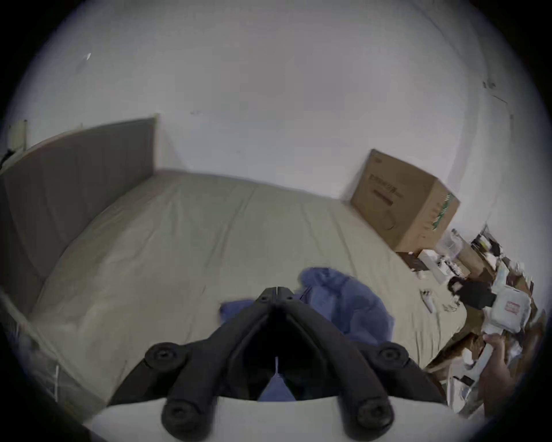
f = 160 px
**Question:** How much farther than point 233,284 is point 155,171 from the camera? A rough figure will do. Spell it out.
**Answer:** forty-five centimetres

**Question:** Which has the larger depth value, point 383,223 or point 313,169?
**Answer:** point 313,169

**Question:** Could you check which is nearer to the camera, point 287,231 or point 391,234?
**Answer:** point 287,231

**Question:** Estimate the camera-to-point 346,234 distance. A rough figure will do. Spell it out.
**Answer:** seventy-eight centimetres

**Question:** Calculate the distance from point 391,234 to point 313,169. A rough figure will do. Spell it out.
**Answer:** sixty-eight centimetres

